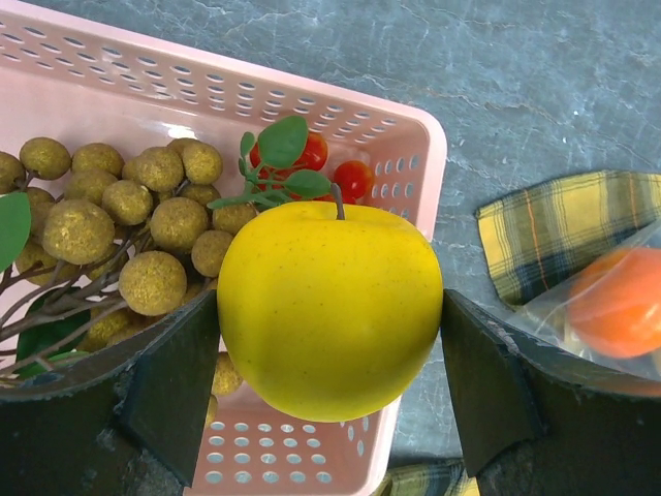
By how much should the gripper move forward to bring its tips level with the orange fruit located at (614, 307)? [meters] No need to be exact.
0.06 m
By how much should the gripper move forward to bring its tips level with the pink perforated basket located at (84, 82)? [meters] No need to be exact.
0.13 m
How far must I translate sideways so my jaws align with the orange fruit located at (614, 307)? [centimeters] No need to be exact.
right by 19 cm
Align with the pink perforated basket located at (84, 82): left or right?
left
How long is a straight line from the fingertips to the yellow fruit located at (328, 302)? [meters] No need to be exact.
0.04 m
